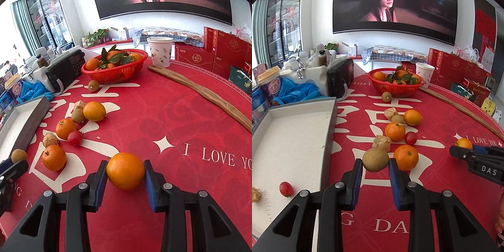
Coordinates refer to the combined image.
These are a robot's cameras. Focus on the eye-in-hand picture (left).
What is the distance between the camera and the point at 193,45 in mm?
972

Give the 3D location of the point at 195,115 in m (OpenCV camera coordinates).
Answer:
(0.111, -0.018, 0.168)

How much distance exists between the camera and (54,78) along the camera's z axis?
10.46 inches

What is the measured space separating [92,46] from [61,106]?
1.845 meters

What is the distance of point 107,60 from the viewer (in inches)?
9.57

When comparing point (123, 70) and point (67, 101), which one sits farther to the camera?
point (67, 101)

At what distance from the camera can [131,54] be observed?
23.6 centimetres

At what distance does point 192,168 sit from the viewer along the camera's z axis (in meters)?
0.119

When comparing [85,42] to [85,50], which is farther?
[85,42]

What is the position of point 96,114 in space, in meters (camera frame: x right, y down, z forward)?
(-0.046, -0.018, 0.178)

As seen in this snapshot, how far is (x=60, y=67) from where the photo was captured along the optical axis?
27.3 cm

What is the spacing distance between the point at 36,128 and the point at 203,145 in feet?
1.060

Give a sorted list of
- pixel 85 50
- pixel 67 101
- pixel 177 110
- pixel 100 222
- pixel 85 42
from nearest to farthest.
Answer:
pixel 100 222, pixel 177 110, pixel 67 101, pixel 85 50, pixel 85 42

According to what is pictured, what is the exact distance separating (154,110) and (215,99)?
12.7 centimetres

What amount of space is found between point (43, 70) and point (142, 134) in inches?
12.88

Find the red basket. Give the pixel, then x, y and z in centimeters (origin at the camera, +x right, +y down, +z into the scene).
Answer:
[116, 72], at (-1.9, -11.0, 22.6)

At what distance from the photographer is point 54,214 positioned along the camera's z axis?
0.048 metres

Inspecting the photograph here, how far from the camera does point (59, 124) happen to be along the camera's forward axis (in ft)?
0.544
